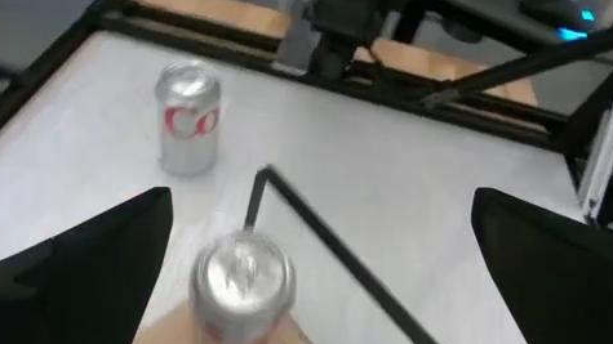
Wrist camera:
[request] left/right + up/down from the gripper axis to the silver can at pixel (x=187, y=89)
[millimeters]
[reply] left 101 millimeters; down 43 millimeters
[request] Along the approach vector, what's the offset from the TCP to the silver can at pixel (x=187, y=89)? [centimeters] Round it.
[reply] about 29 centimeters
